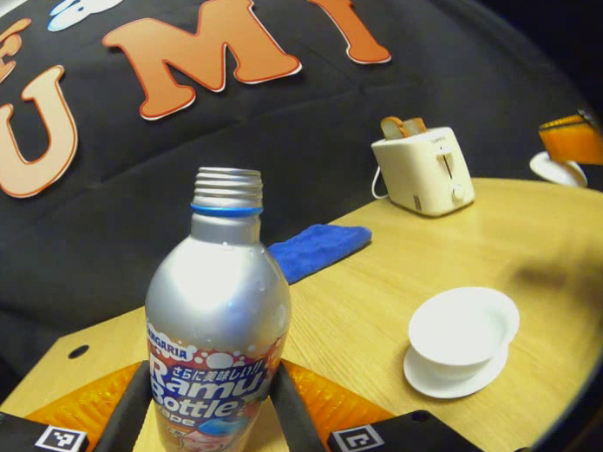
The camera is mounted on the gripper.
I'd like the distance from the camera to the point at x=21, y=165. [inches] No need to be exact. 13
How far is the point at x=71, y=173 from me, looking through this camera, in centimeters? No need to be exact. 37
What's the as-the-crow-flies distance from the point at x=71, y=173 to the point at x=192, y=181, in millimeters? 234
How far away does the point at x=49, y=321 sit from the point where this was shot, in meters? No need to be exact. 0.39
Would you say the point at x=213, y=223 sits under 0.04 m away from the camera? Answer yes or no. No
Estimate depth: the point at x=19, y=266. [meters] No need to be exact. 0.35
